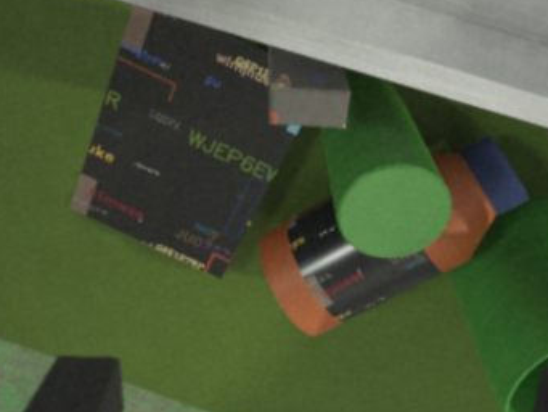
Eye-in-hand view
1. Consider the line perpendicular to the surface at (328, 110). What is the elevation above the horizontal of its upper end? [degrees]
About 90 deg.
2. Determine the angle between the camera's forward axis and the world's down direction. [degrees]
About 34 deg.
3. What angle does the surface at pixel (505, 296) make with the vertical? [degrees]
About 1 deg.
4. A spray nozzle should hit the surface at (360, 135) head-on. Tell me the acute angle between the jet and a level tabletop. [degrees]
About 0 deg.
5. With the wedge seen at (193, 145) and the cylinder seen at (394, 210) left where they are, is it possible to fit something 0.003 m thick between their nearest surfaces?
Yes.
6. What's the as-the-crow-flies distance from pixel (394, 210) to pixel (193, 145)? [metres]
About 0.103 m.
